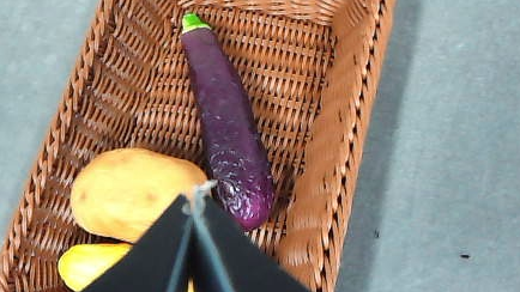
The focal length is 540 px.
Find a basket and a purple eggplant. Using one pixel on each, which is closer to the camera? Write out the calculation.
Basket: pixel (298, 10), depth ≈ 39.9 cm
Purple eggplant: pixel (236, 159), depth ≈ 33.3 cm
Comparison: 33.3 < 39.9
Closer: purple eggplant
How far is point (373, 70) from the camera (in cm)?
33.1
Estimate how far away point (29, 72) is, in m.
0.45
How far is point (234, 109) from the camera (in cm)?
34.8
